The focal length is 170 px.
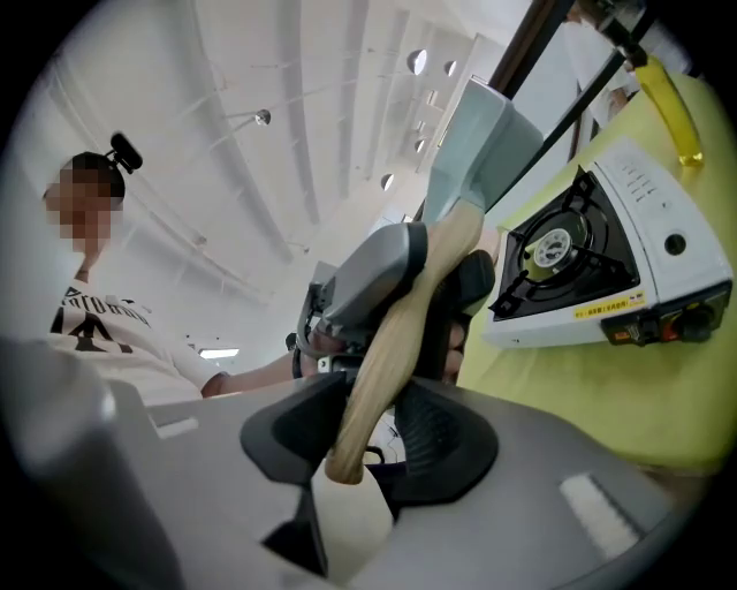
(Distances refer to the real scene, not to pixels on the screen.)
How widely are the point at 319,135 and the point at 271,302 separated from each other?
430.8 centimetres

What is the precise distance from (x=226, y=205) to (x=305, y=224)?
2.676 meters

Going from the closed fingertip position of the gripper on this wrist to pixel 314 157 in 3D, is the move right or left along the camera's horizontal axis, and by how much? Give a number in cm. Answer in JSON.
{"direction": "left", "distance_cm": 128.4}

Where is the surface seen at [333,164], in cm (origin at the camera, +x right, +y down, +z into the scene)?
(-104.1, -337.9, 403.4)

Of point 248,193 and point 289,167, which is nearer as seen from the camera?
point 248,193

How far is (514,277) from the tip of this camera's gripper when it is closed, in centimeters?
29.8

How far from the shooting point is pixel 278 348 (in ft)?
13.660

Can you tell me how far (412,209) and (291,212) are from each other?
4.050 meters

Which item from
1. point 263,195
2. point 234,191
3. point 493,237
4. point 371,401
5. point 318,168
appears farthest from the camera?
point 318,168

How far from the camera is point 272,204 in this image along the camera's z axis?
3.068 m

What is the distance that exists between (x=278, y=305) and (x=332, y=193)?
3.675m

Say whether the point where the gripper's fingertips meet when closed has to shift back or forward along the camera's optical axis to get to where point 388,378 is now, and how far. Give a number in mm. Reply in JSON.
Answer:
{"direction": "back", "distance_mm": 20}

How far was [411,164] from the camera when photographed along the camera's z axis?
6.016 metres

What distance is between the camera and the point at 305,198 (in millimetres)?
4143

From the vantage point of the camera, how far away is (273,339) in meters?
4.191

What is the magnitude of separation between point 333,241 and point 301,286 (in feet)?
5.439

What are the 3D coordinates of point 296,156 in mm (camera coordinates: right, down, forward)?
(-1599, -2833, 2984)

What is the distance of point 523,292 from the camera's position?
222mm

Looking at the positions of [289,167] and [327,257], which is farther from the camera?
[327,257]

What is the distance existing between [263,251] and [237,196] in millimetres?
1483

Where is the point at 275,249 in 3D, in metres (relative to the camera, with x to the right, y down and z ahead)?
(-2.397, -1.009, 3.960)

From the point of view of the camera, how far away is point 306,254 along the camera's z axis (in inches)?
193.33

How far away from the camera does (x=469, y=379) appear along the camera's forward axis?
32.4 centimetres

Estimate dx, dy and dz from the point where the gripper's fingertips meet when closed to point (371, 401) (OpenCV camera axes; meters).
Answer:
(0.007, 0.012, -0.015)

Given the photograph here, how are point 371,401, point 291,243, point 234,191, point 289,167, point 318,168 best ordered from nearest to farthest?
point 371,401 → point 234,191 → point 289,167 → point 318,168 → point 291,243

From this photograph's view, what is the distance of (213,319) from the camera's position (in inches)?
112.06

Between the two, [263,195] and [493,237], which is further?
[263,195]
